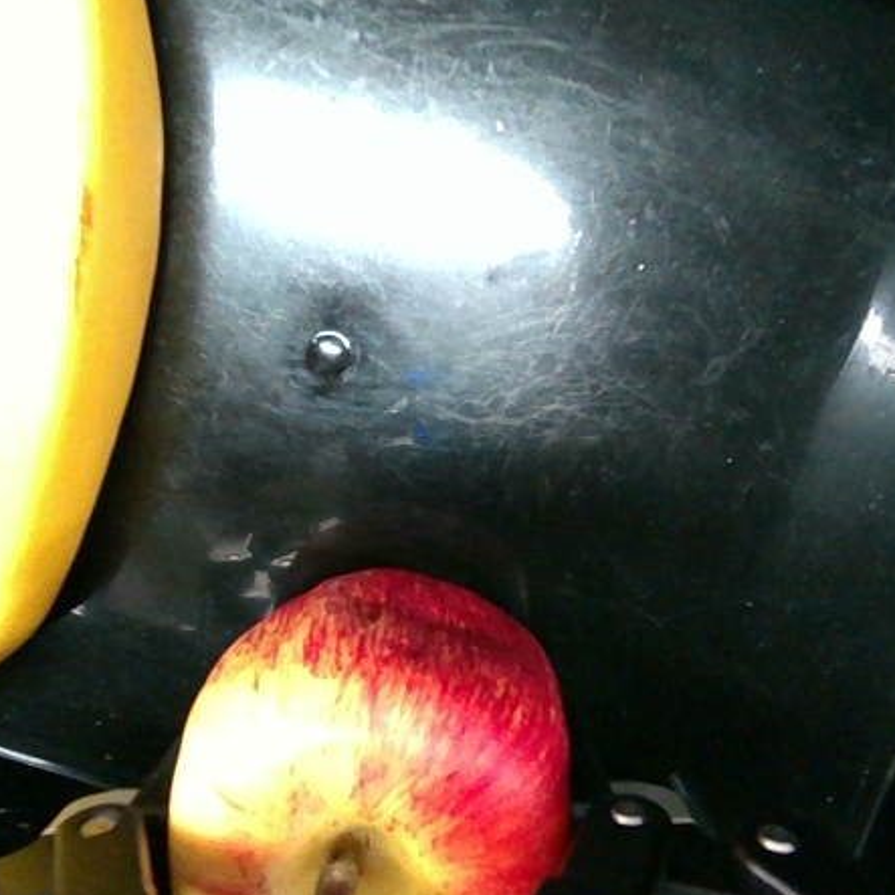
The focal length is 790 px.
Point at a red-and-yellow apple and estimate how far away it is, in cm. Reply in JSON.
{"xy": [372, 760], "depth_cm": 11.0}
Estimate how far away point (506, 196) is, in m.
0.162
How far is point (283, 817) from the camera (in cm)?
10.9
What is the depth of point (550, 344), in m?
0.166
